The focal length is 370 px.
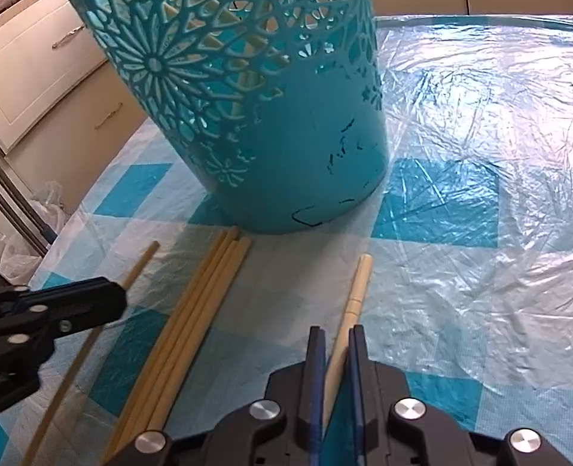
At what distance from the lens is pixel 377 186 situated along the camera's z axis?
17.8cm

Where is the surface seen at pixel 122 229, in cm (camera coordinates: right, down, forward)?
(-11.4, -0.3, 23.6)

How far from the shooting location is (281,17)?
103 mm

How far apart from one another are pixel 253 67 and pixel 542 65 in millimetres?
229

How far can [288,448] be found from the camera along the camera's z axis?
0.070 meters

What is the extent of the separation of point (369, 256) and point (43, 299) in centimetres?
13.9

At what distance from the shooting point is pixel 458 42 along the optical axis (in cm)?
25.9

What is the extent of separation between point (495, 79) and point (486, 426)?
222mm

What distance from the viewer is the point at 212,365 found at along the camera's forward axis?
0.466 ft

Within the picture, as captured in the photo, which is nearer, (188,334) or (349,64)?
(349,64)

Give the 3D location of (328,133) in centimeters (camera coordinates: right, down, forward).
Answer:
(1.6, -3.9, 14.1)

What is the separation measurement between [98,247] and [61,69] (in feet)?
3.422

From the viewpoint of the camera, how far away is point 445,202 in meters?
0.156

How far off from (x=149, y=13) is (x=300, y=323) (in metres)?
0.124

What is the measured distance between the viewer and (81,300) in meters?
0.143

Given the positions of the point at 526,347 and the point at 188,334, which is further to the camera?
the point at 188,334

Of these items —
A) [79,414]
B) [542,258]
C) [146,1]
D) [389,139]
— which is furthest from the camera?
[389,139]

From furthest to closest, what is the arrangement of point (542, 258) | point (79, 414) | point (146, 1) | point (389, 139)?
point (389, 139) > point (79, 414) > point (542, 258) > point (146, 1)

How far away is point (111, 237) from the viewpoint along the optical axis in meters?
0.235

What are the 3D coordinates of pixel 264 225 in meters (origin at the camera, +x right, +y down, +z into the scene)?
(-0.010, -0.004, 0.176)

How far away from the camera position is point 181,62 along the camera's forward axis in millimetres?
110

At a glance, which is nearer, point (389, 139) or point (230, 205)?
point (230, 205)

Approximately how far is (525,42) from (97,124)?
124.5 centimetres
